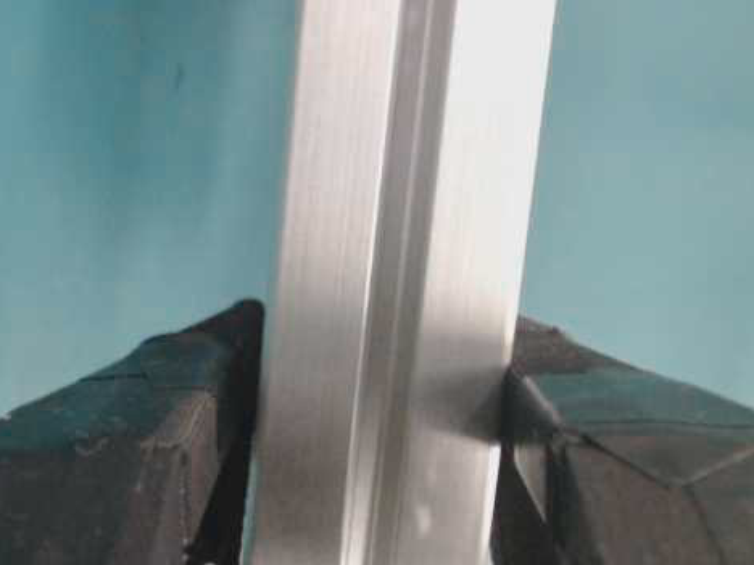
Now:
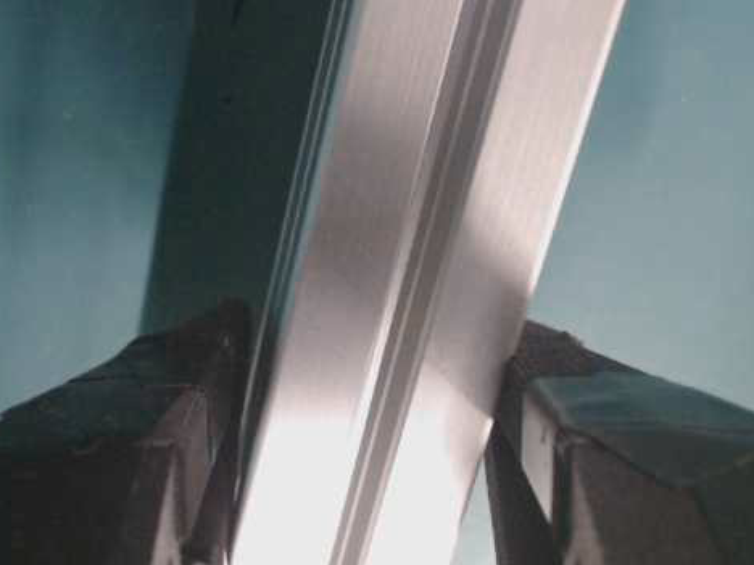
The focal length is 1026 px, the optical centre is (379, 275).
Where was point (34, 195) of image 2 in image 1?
[79, 158]
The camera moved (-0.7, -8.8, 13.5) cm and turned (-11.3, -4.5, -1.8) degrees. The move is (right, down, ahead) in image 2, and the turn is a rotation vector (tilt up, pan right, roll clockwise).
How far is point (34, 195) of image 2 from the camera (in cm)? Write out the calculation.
Match in image 1: (79, 158)
Lens distortion: small
Without the rotation = (79, 158) rotated by (11.3, 4.5, 1.8) degrees = (161, -59)
Parallax in y = -59 - 195 = -254 px
Pixels from centre = -59 - 275 = -334 px
Depth = (focal length * move down - pixels from centre * move ahead) / parallax = (1026 * (-8.8) - (-334) * 13.5) / (-254) = (-9028.8 - (-4509)) / (-254) = -4519.8 / (-254) = 17.8 cm
